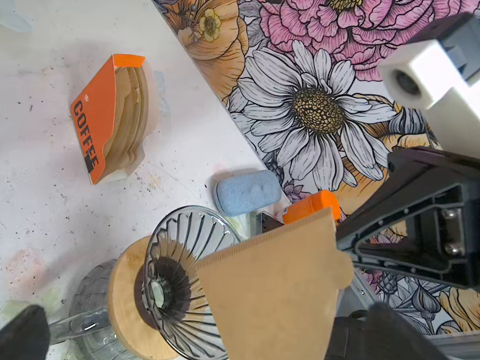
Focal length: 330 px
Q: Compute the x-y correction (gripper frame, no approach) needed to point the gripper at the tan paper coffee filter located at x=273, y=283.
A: Right 40 millimeters / down 68 millimeters.
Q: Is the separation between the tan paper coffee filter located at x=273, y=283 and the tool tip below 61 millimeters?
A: No.
